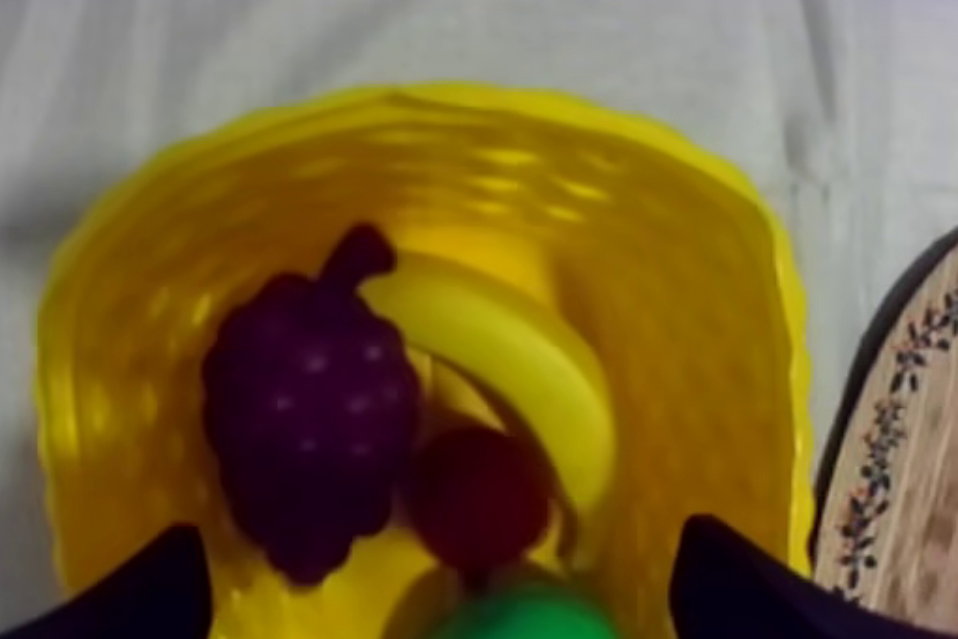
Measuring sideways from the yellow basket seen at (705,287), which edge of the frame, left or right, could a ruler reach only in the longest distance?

Left

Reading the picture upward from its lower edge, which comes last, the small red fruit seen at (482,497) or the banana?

The banana

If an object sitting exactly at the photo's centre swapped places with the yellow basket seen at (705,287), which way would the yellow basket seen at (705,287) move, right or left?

Left

